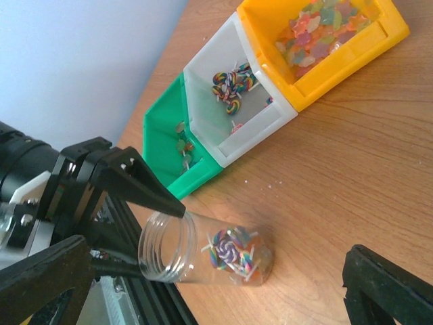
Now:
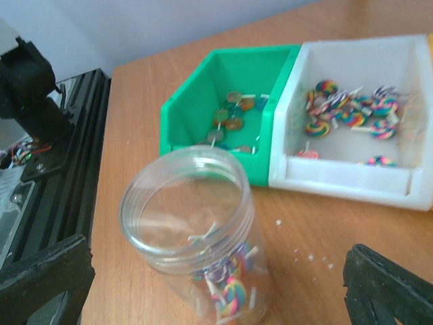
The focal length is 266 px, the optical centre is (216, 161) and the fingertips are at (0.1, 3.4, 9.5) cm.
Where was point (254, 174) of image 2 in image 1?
[212, 168]
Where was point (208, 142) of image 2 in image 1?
[185, 168]
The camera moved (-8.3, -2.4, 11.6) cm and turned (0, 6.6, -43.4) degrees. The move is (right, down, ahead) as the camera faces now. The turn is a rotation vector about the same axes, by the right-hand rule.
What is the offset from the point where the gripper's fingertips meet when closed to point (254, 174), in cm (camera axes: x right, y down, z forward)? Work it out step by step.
Same point in image 1: (212, 168)
Lens distortion: small
Without the rotation = (212, 168) rotated by (0, -6.6, 43.4) degrees = (180, 152)
Disparity in x = 180 - 254 = -74 px
Pixels from centre = 180 - 216 = -36 px
Depth = (focal length * move right - pixels from centre * move ahead) / disparity = (266 * (-8.3) - (-36) * 11.6) / (-74) = (-2207.8 - (-417.6)) / (-74) = -1790.2 / (-74) = 24.2 cm
Right of the camera = (x - centre x) * depth / focal length = (254 - 216) * 24.2 / 266 = 3.5 cm
Down from the camera = (y - centre y) * depth / focal length = (174 - 161) * 24.2 / 266 = 1.2 cm
Offset = (right, down, depth) - fingertips = (3.5, 1.2, 24.2) - (0.1, 3.4, 9.5) = (3.4, -2.2, 14.7) cm
Between the fingers? no
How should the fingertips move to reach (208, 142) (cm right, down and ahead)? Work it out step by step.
Same point in image 1: (185, 168)
Lens distortion: small
Without the rotation = (185, 168) rotated by (0, -6.6, 43.4) degrees = (160, 133)
Disparity in x = 160 - 208 = -48 px
Pixels from centre = 160 - 216 = -56 px
Depth = (focal length * move right - pixels from centre * move ahead) / disparity = (266 * (-8.3) - (-56) * 11.6) / (-48) = (-2207.8 - (-649.6)) / (-48) = -1558.2 / (-48) = 32.5 cm
Right of the camera = (x - centre x) * depth / focal length = (208 - 216) * 32.5 / 266 = -1.0 cm
Down from the camera = (y - centre y) * depth / focal length = (142 - 161) * 32.5 / 266 = -2.3 cm
Offset = (right, down, depth) - fingertips = (-1.0, -2.3, 32.5) - (0.1, 3.4, 9.5) = (-1.1, -5.7, 23.0) cm
Between the fingers? no
